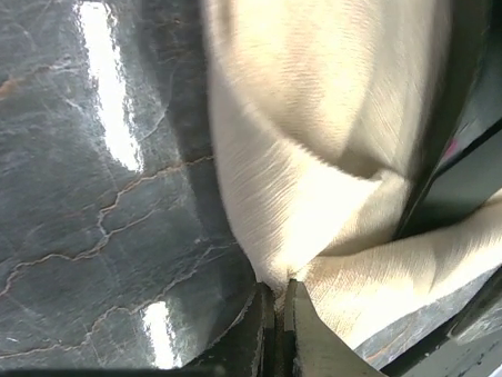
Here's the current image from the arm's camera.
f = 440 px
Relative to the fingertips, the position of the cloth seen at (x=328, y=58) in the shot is higher.
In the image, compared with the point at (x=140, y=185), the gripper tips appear lower.
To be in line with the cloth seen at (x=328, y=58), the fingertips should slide 0.6 inches to the right.
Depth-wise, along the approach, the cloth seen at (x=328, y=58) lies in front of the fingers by 1.7 inches.
